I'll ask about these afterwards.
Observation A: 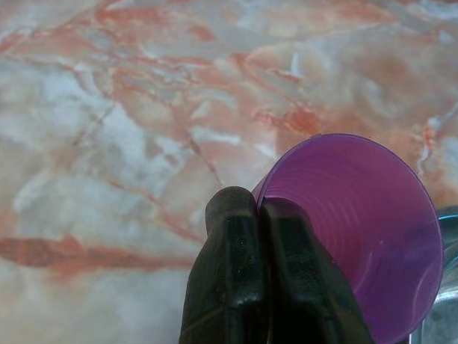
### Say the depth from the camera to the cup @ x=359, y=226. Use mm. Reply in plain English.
I'd say 141 mm.

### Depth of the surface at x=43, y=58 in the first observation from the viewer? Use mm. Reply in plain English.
239 mm.

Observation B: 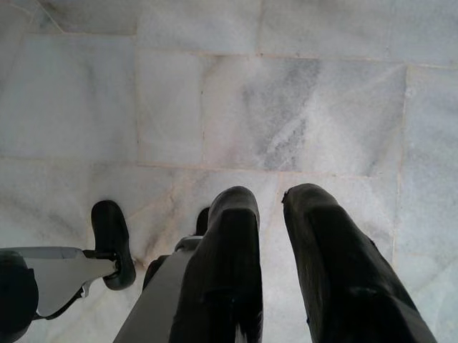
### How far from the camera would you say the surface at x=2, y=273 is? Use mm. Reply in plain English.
315 mm.

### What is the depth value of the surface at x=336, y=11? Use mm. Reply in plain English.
About 629 mm from the camera.

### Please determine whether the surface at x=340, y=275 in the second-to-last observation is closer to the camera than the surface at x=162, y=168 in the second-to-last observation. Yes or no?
Yes

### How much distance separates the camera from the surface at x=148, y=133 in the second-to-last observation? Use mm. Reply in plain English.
It's 218 mm away.

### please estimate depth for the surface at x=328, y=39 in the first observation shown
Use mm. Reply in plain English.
The surface at x=328, y=39 in the first observation shown sits about 312 mm away.

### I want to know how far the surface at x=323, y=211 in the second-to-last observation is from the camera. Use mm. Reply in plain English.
151 mm.

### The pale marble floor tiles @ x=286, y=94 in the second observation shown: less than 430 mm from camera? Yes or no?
No

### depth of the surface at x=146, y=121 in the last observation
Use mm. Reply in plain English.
Maybe 647 mm.

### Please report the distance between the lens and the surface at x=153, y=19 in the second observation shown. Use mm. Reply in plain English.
I'd say 642 mm.

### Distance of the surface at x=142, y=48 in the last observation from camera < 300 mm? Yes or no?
No

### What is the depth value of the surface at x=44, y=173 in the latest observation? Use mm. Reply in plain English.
Its depth is about 658 mm.

